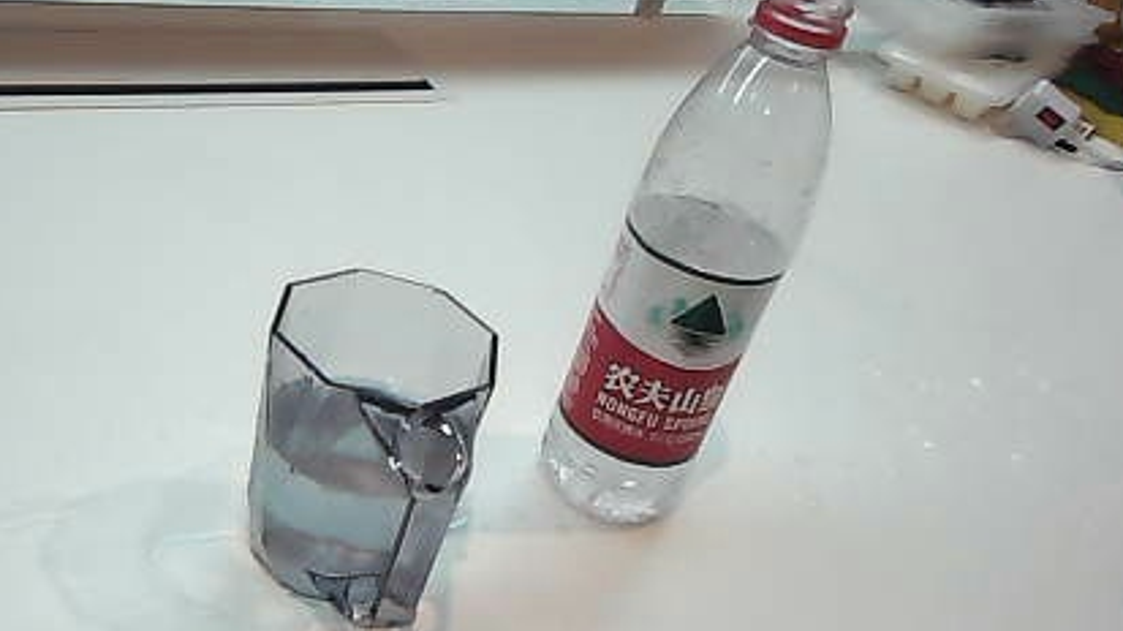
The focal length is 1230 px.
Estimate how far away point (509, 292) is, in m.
0.68
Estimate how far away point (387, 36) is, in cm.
95.0
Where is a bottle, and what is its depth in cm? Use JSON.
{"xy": [686, 303], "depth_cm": 46.3}
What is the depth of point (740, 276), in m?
0.45
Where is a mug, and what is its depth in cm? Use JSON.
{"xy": [360, 452], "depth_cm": 40.4}
